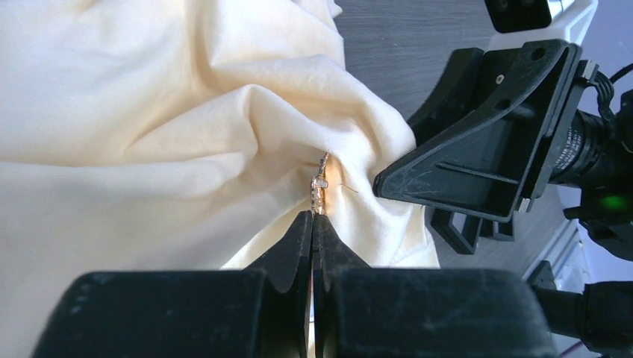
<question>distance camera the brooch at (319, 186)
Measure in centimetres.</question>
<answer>~16.2cm</answer>
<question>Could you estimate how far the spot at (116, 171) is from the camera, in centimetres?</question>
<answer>~16.6cm</answer>
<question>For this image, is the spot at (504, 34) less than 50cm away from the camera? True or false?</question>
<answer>true</answer>
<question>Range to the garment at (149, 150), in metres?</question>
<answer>~0.181m</answer>
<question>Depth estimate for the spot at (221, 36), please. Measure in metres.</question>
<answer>~0.205m</answer>
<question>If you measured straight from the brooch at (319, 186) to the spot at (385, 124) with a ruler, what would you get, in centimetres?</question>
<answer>~5.3cm</answer>
